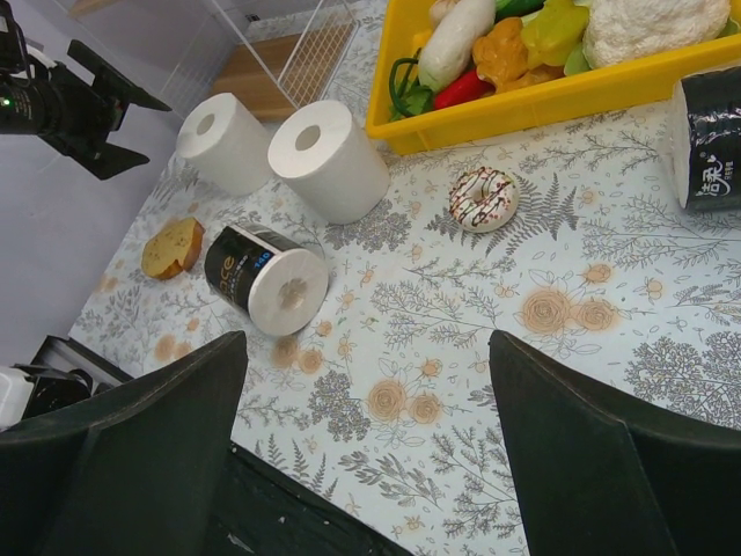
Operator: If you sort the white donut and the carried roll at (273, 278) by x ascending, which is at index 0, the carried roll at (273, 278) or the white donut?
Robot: The carried roll
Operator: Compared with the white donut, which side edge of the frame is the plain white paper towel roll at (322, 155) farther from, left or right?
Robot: Right
